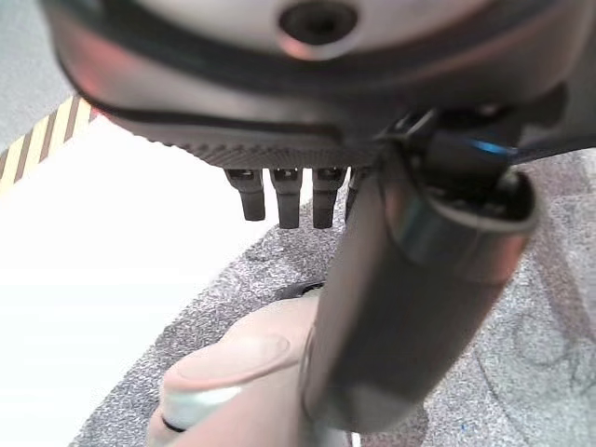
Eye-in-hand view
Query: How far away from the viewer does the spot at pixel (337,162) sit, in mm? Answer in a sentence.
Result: From the viewpoint of this photo, the spot at pixel (337,162) is 79 mm away.
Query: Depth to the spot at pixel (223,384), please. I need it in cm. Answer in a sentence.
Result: Seen from the camera, the spot at pixel (223,384) lies at a depth of 14 cm.
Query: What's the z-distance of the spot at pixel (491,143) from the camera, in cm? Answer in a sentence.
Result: In this image, the depth of the spot at pixel (491,143) is roughly 5 cm.
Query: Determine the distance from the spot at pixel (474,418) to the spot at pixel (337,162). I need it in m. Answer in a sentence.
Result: The direct distance between the spot at pixel (474,418) and the spot at pixel (337,162) works out to 0.52 m.
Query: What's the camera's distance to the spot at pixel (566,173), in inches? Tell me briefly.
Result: The depth of the spot at pixel (566,173) is 21 in.
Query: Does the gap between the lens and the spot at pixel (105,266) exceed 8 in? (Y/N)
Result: Y
